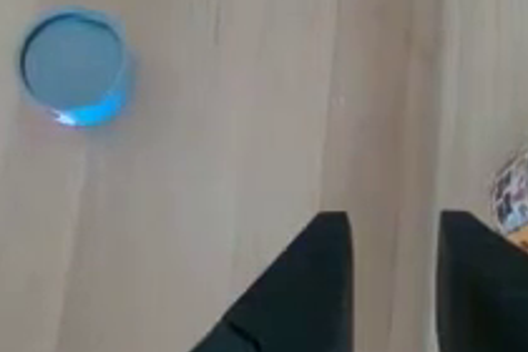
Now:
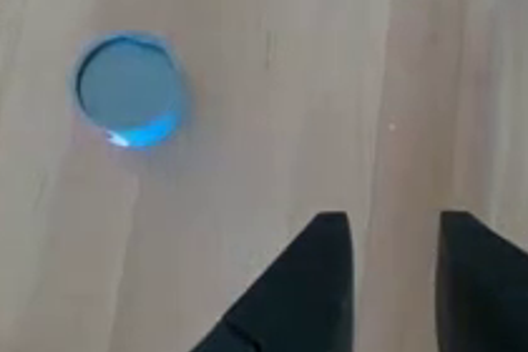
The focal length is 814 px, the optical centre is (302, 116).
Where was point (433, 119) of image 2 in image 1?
[383, 93]
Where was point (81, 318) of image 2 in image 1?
[31, 300]
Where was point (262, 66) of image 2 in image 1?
[211, 42]
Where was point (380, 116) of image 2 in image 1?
[331, 91]
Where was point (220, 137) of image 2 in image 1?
[169, 114]
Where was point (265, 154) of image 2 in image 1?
[215, 131]
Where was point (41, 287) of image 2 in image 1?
out of view
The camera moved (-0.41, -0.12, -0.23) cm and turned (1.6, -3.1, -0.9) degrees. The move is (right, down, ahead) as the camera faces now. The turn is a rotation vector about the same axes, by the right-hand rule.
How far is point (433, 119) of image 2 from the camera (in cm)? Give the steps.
In image 1: (383, 93)
Lens distortion: small
Without the rotation = (383, 93) rotated by (-1.6, 3.1, 0.9) degrees = (428, 117)
Parallax in x = 428 - 433 = -5 px, too small to triangulate
Depth ≈ 51.2 cm
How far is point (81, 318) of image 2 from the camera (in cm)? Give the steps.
In image 1: (31, 300)
Lens distortion: small
Without the rotation = (31, 300) rotated by (-1.6, 3.1, 0.9) degrees = (75, 317)
Parallax in x = 75 - 81 = -6 px, too small to triangulate
Depth ≈ 47.3 cm
